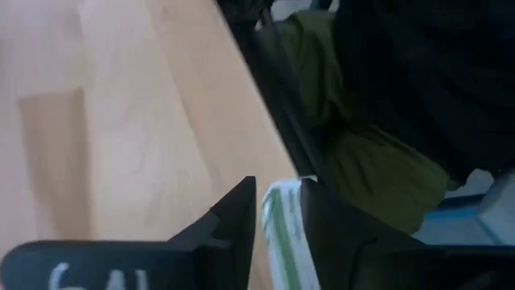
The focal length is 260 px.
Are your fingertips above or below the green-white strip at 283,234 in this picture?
above

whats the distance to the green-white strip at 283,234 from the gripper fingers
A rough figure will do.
6cm

